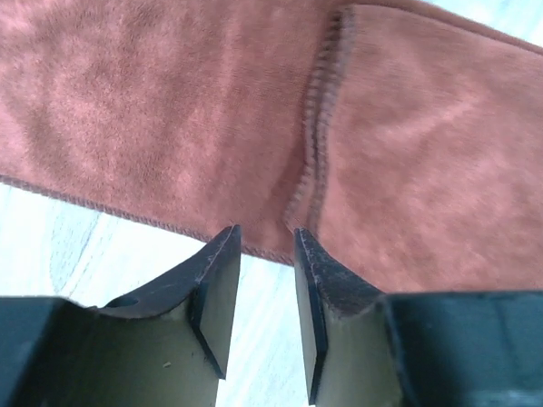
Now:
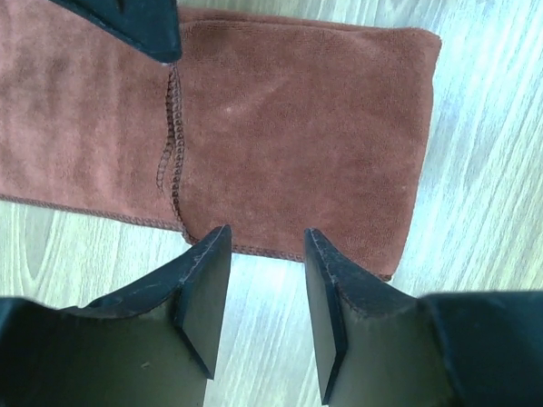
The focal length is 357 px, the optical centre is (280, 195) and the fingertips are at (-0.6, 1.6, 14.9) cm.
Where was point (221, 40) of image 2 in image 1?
[406, 41]
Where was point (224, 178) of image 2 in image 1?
[361, 212]
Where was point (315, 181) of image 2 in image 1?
[469, 233]
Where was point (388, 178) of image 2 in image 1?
out of view
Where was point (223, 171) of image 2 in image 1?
[362, 203]
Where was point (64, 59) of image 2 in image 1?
[156, 9]
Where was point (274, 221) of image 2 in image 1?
[408, 270]
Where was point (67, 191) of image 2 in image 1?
[131, 193]
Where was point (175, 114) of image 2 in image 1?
[321, 124]
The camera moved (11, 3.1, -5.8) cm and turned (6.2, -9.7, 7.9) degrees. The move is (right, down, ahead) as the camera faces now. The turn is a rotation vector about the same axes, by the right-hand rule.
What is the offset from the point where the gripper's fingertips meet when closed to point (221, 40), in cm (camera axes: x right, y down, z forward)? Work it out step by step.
In image 1: (406, 41)
Lens distortion: small
Corrected for the turn = (406, 41) rotated by (-6.2, 9.7, -7.9) degrees = (450, 56)
Shift in x = 450 - 221 = 229 px
Pixels from centre = 450 - 280 = 170 px
Depth = (focal length · move right - pixels from centre · move ahead) / shift = (357 · 11 - 170 · (-5.8)) / 229 = (3927 - (-986)) / 229 = 4913 / 229 = 21.5 cm
Right of the camera = (x - centre x) · depth / focal length = (221 - 280) · 21.5 / 357 = -3.6 cm
Down from the camera = (y - centre y) · depth / focal length = (40 - 195) · 21.5 / 357 = -9.3 cm
From the fingertips = (right, down, depth) - fingertips = (-3.6, -9.3, 21.5) - (-0.6, 1.6, 14.9) = (-3.0, -10.9, 6.6) cm
Would closing now pinch that exact spot? no
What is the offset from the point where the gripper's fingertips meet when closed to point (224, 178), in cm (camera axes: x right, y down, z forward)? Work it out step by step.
In image 1: (361, 212)
Lens distortion: small
Corrected for the turn = (361, 212) rotated by (-6.2, 9.7, -7.9) degrees = (433, 237)
Shift in x = 433 - 224 = 209 px
Pixels from centre = 433 - 280 = 153 px
Depth = (focal length · move right - pixels from centre · move ahead) / shift = (357 · 11 - 153 · (-5.8)) / 209 = (3927 - (-887.4)) / 209 = 4814.4 / 209 = 23.0 cm
Right of the camera = (x - centre x) · depth / focal length = (224 - 280) · 23.0 / 357 = -3.6 cm
Down from the camera = (y - centre y) · depth / focal length = (178 - 195) · 23.0 / 357 = -1.1 cm
From the fingertips = (right, down, depth) - fingertips = (-3.6, -1.1, 23.0) - (-0.6, 1.6, 14.9) = (-3.0, -2.7, 8.1) cm
Would closing now pinch that exact spot? no
